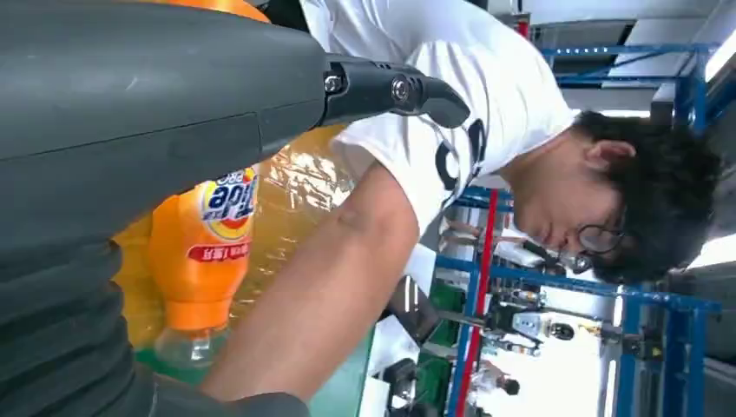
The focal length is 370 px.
> camera to the spot at <270, 262> longer than camera to the spot at <329, 163>?
No.
> What's the distance from my viewpoint to the spot at <509, 317>? Give it in meters.
3.33 m.
> Can you estimate how far the spot at <329, 163> is from the spot at <270, 262>? Give it in meters.
0.17 m.
> what is distance of the spot at <184, 309> to the camera
Give it in meters.
0.29 m.
> Between the spot at <184, 309> and the spot at <509, 317>, what's the distance? Give it in meters.
3.46 m.
